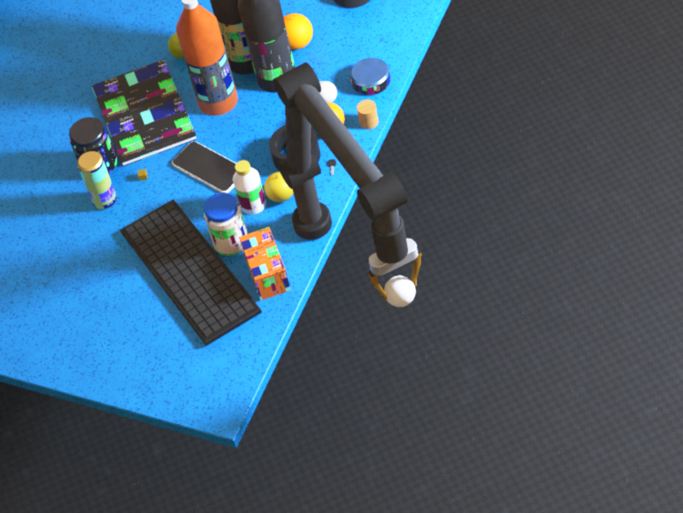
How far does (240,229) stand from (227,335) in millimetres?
221

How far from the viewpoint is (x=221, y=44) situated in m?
3.67

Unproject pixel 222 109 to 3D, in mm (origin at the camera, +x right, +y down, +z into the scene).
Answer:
(-257, -318, 3788)

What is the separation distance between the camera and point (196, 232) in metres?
3.60

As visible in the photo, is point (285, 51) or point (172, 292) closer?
point (172, 292)

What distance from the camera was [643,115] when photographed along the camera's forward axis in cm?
456.6

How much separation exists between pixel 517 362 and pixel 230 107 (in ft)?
3.10

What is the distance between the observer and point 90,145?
365.6cm

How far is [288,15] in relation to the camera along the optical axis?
12.638 feet

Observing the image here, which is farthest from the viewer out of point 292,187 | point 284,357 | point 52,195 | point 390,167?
point 390,167

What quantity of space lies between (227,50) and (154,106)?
199 mm

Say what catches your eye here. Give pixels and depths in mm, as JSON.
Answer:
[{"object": "box", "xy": [265, 263], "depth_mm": 3451}, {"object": "bottle", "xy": [206, 59], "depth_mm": 3663}]

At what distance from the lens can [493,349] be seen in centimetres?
419.5

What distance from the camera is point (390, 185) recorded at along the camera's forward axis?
297.7 centimetres

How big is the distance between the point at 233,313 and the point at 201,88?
554 mm

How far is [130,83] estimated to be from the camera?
3.88 metres

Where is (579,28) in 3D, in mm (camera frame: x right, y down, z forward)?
(648, -620, 4781)

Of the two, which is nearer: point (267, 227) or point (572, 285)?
point (267, 227)
